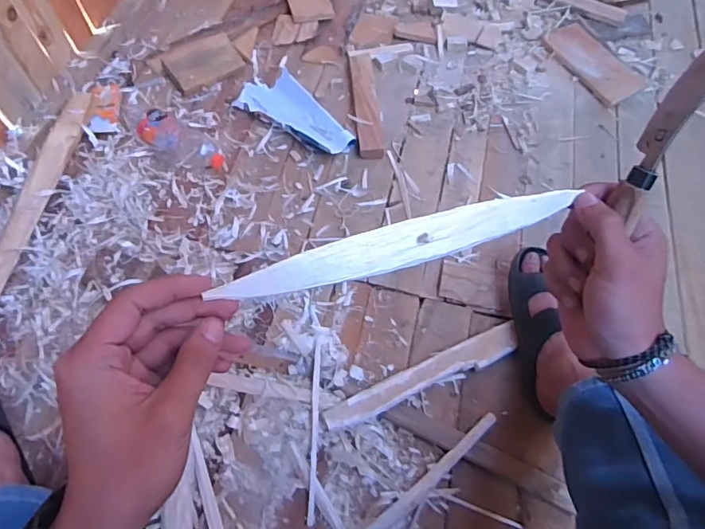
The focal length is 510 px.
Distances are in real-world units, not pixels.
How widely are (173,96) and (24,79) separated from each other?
261 millimetres

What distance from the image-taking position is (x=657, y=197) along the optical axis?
992mm

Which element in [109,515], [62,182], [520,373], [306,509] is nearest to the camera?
[109,515]

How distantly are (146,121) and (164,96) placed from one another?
142mm

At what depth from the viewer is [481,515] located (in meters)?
0.690

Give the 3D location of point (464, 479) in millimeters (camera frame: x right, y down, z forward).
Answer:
(157, 303, 718)

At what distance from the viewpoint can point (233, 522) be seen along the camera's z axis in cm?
67.0

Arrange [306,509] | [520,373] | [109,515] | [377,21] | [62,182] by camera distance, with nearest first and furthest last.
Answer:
[109,515], [306,509], [520,373], [62,182], [377,21]

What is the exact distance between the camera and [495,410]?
754 millimetres

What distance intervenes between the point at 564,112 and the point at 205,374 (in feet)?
3.412

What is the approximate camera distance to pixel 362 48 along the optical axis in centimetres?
114.5

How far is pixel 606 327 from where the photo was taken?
1.082ft

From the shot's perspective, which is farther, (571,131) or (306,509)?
(571,131)

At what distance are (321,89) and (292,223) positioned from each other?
348mm

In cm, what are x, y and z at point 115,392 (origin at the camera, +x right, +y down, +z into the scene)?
(-11.6, 6.2, 24.9)

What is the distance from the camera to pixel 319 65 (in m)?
1.124

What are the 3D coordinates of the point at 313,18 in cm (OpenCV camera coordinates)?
(-8.9, -56.2, 116.4)

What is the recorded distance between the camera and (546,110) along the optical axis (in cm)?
108.7

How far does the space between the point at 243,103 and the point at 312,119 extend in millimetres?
151

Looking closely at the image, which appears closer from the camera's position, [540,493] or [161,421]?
[161,421]

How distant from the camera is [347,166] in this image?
0.983 metres

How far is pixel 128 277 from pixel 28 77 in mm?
454
